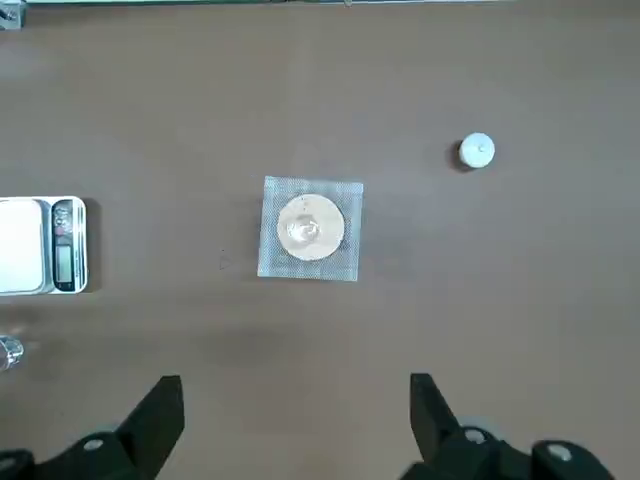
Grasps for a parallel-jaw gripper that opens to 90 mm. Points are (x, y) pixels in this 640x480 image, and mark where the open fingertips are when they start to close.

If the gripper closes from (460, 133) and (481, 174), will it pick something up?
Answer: Yes

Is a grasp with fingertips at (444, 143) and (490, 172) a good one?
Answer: Yes

